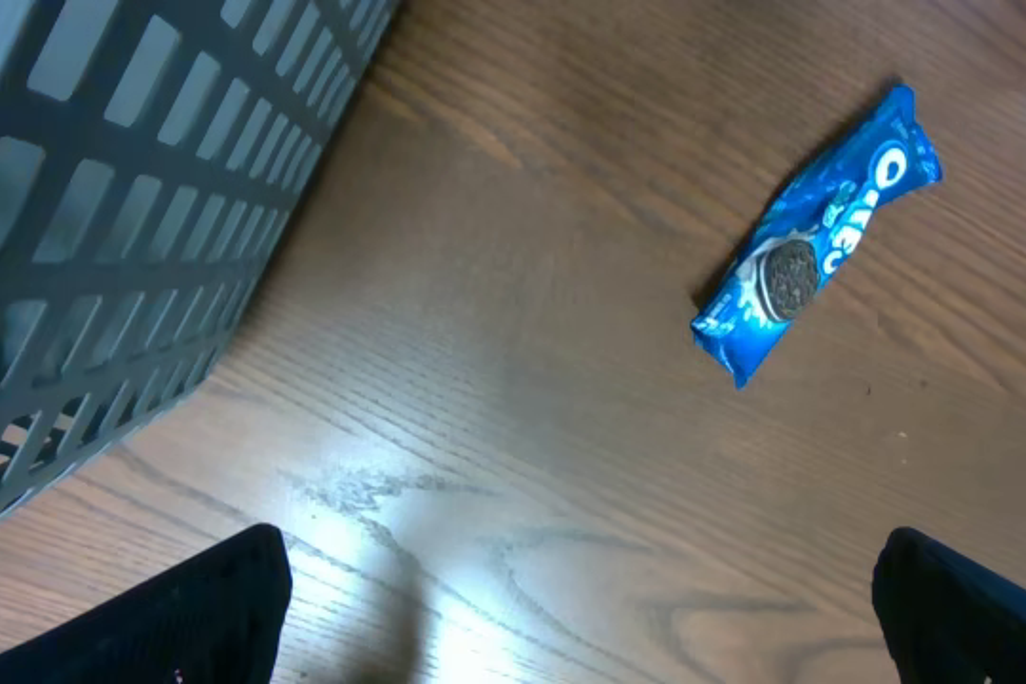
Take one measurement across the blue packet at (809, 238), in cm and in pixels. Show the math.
True size ≈ 17.6 cm
Edge pixels: (706, 348), (918, 125)
Size in the image = √((918 - 706)² + (348 - 125)²) = 308 px
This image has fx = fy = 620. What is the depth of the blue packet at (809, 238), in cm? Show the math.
Distance from the camera = focal length × true size / size in the image = 620 × 17.6 / 308 = 35.4 cm
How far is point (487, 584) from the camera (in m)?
0.380
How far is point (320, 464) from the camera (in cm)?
36.2
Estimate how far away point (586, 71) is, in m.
0.358
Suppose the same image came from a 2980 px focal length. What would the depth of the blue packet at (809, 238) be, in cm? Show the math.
Distance from the camera = focal length × true size / size in the image = 2980 × 17.6 / 308 = 170.3 cm
